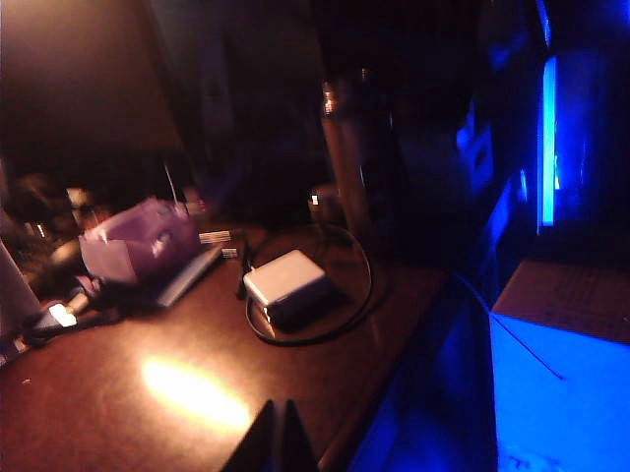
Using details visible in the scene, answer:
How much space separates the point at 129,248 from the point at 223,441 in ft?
1.030

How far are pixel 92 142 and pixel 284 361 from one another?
683mm

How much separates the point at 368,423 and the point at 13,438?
346 millimetres

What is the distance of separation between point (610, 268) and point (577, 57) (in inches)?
13.68

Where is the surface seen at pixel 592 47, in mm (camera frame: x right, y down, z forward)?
(357, -246, 590)

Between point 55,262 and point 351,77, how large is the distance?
20.36 inches

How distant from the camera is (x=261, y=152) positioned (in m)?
0.847

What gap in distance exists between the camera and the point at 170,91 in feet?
2.308

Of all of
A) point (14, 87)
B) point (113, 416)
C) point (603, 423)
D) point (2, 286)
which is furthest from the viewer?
point (14, 87)

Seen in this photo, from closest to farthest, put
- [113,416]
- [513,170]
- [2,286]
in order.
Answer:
1. [113,416]
2. [2,286]
3. [513,170]

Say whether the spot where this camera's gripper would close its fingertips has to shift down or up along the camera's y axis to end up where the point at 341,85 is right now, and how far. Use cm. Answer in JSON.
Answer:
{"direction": "up", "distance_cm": 20.3}

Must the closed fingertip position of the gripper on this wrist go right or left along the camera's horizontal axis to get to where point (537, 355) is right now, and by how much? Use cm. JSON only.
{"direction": "right", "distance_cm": 19.0}

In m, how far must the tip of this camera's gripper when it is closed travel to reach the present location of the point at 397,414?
0.328

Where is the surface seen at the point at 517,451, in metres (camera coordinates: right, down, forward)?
(0.194, 0.214, 0.443)

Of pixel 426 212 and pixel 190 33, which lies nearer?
pixel 426 212

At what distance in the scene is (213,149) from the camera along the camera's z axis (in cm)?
80.2

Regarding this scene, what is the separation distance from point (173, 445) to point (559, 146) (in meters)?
0.636

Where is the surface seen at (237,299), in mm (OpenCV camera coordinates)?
(-103, 80, 554)

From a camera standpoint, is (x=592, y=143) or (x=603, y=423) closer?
(x=603, y=423)

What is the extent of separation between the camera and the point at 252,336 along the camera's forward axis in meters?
0.482

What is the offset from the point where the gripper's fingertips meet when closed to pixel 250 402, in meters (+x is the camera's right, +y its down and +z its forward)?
(-0.054, 0.113, 0.305)

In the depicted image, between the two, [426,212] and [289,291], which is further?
[426,212]

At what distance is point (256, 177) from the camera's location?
828mm

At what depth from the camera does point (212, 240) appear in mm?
700

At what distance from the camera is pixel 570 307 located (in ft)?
1.212

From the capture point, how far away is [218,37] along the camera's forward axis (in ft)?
2.462

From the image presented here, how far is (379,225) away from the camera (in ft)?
1.793
